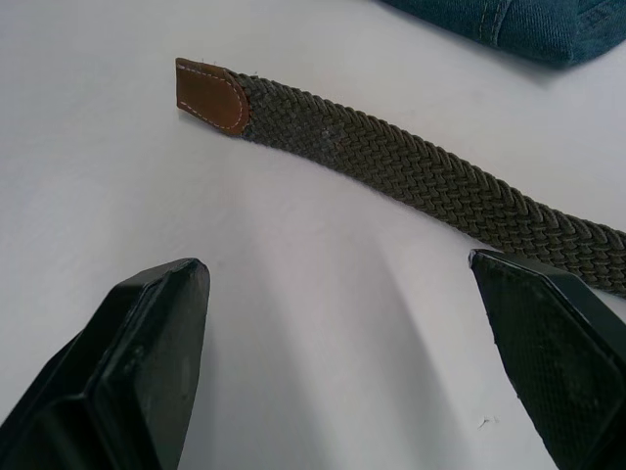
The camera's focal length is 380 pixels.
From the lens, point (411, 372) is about 12.3 cm away.
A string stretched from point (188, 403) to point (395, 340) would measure 7.2 cm.
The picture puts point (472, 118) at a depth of 16.9 cm.
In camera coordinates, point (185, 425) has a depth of 7.7 cm.
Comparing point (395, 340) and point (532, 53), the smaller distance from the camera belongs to point (395, 340).
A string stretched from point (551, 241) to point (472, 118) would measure 6.5 cm.
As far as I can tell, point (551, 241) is 13.4 cm from the camera.
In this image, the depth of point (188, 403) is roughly 7.9 cm.
